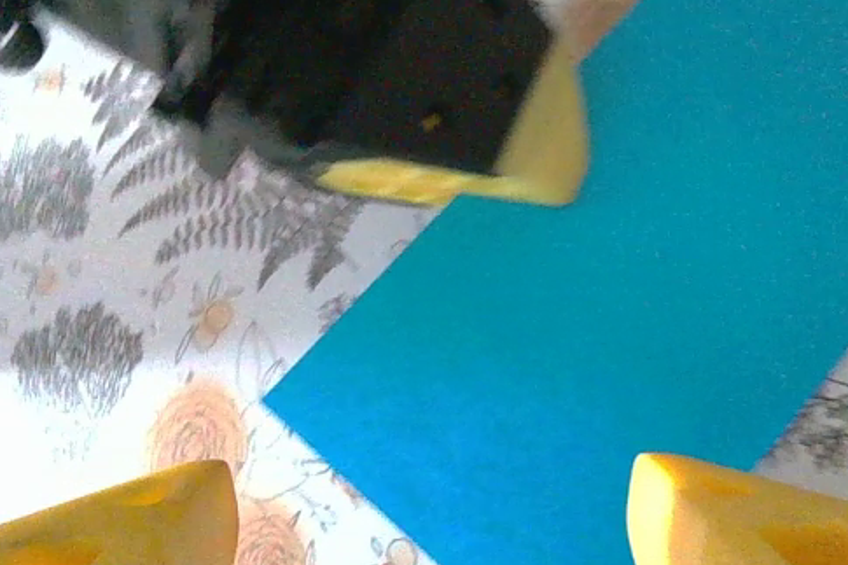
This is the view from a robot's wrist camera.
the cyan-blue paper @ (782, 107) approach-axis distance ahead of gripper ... 10.3 cm
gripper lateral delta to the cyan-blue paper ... right by 9.2 cm
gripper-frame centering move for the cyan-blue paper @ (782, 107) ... right by 9.2 cm, up by 2.6 cm
